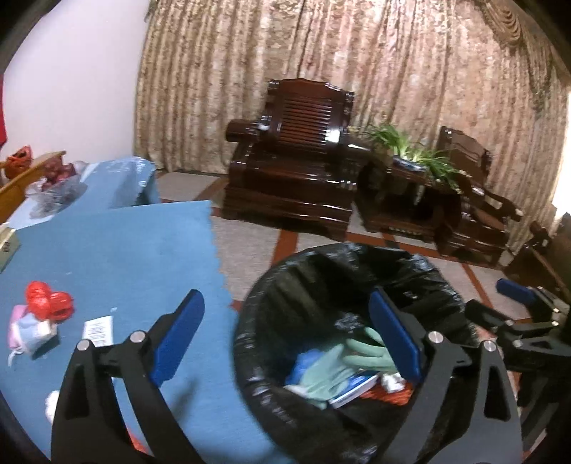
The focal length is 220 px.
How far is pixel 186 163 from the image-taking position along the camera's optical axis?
2052 mm

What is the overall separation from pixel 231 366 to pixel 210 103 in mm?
2195

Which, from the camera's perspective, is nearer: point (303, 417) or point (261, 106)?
point (303, 417)

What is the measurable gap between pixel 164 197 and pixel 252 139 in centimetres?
88.9

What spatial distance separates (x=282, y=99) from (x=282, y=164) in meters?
0.640

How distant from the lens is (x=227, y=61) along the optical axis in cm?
152.2

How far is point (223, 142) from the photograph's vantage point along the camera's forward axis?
6.412ft

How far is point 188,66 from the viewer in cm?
151.5

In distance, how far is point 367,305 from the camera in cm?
37.5

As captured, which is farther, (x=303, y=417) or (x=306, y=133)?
(x=306, y=133)

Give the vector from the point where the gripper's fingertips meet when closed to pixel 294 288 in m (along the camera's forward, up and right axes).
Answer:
(0.176, -0.042, 0.010)

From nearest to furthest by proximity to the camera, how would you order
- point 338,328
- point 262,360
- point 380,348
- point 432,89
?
point 262,360 < point 380,348 < point 338,328 < point 432,89

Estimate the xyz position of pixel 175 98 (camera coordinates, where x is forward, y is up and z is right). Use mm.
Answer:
(1686, 1370, -1131)

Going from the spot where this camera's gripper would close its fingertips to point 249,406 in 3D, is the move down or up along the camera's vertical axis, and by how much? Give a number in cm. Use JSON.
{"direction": "down", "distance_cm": 11.2}

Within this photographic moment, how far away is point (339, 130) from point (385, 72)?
29.53 inches

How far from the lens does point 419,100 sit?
1448mm

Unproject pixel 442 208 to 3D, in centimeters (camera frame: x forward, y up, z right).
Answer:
(141.0, 20.6, 121.9)

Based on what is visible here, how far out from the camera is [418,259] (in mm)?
328

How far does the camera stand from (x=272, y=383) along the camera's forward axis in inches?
6.45

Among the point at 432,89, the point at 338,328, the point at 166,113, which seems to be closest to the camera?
the point at 338,328

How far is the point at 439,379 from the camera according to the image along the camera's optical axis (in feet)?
0.144

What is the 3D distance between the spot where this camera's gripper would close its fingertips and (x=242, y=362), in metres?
0.105

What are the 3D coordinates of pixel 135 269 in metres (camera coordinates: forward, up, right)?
(0.280, -0.054, -0.237)

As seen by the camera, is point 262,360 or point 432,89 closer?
point 262,360

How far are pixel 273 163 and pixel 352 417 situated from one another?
135.8 cm

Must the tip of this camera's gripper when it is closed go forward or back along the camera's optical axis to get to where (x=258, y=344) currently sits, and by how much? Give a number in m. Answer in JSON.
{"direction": "forward", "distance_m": 0.086}

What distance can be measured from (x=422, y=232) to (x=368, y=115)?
108.0cm
